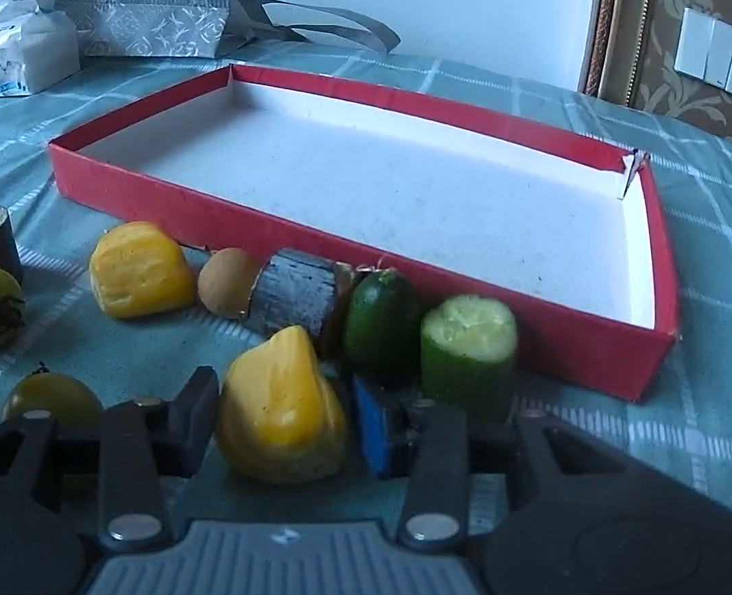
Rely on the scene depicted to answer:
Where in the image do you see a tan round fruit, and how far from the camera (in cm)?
(229, 281), 18.3 cm

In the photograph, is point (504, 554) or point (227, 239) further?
point (227, 239)

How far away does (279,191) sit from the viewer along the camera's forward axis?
269mm

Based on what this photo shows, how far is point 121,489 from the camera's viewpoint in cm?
6.3

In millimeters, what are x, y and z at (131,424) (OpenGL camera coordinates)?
(-40, -23, -81)

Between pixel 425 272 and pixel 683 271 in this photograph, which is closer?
pixel 425 272

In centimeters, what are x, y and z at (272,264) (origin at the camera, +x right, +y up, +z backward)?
(-3.2, 1.1, -17.3)

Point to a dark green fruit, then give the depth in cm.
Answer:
(381,326), 16.1 cm

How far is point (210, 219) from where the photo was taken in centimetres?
20.4

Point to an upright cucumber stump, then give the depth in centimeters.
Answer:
(469, 356), 15.0 centimeters

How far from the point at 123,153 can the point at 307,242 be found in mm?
169

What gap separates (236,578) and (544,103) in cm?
52.0

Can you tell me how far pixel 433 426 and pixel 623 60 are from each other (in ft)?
2.133

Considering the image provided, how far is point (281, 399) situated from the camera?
0.120m

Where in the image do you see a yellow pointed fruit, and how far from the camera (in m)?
(279,411), 0.118 m

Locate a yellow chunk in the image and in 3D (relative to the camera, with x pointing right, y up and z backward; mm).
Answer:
(142, 271), at (-85, 9, -182)

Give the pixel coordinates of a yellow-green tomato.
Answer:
(54, 404)

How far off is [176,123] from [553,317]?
0.910ft

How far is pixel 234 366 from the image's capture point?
5.09 inches

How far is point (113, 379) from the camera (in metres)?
0.163

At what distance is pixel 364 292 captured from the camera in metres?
0.163

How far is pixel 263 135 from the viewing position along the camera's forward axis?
1.069ft

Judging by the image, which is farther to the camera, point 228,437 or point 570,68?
point 570,68
